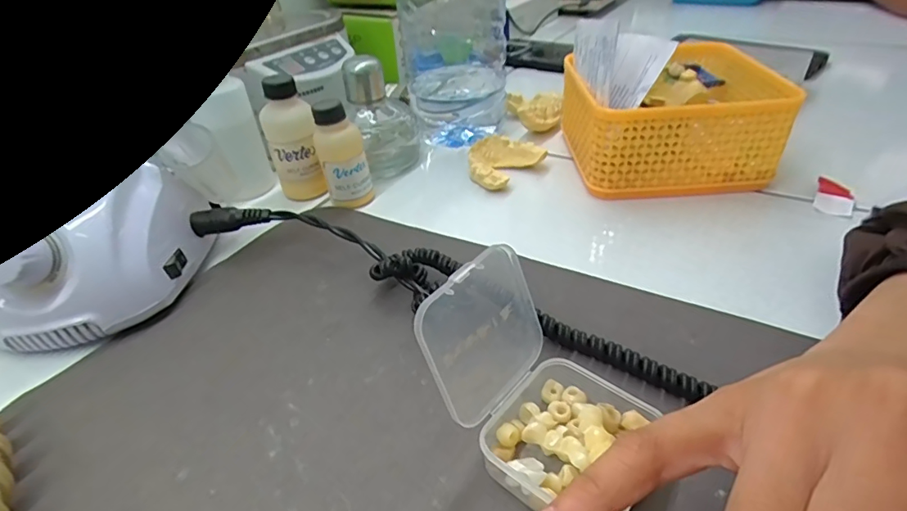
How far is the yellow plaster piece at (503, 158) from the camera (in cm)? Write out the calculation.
Endpoints: (468, 154), (547, 154)
True size ≈ 6.1 cm
Size in the image = 547 − 468 = 79 px
Focal length ≈ 490 px
Distance = focal length × true size ÷ size in the image = 490 × 6.1 ÷ 79 = 37.8 cm
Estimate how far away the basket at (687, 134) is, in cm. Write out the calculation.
Endpoints: (560, 118), (804, 103)
True size ≈ 18.3 cm
Size in the image = √((804 − 560)² + (118 − 103)²) = 244 px
Distance = focal length × true size ÷ size in the image = 490 × 18.3 ÷ 244 = 36.8 cm
